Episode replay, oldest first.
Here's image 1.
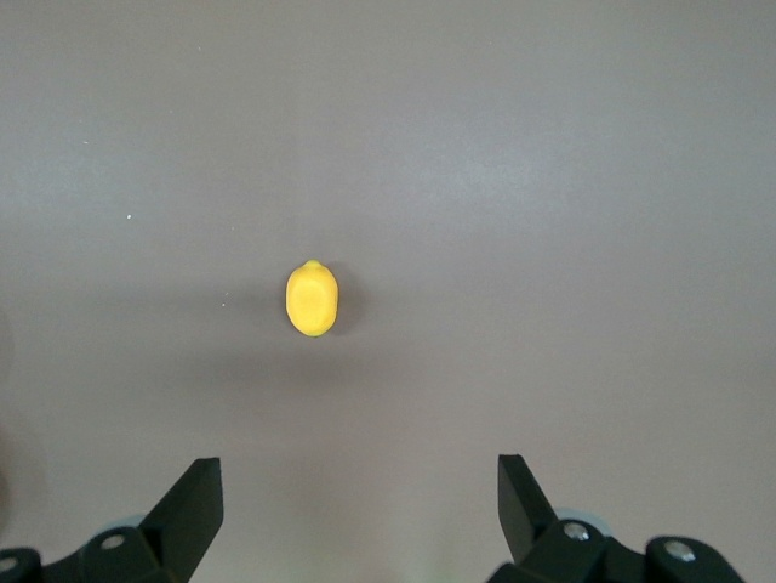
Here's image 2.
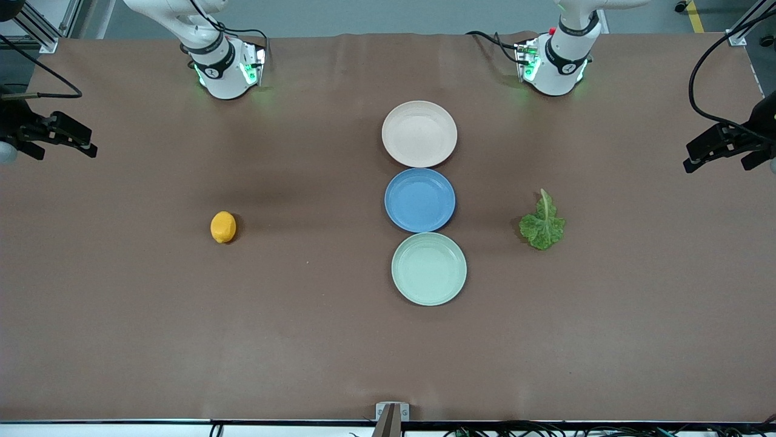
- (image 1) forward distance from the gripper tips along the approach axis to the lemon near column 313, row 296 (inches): 15.0
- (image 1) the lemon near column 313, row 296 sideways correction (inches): 2.9 to the left
